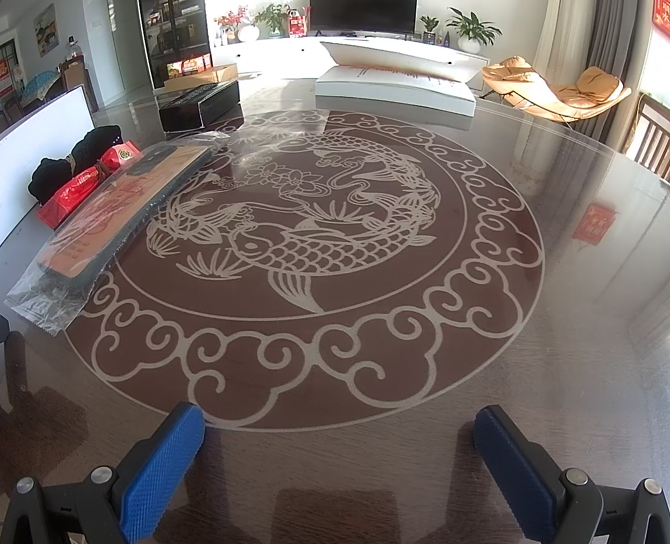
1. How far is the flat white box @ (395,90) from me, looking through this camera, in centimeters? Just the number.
35.8
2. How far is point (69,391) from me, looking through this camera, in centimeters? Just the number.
11.0
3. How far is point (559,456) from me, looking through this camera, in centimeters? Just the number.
9.2
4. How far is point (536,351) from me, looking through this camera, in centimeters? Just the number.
12.7
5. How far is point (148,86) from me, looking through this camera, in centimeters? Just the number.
323.4
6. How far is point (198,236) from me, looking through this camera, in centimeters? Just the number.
18.3
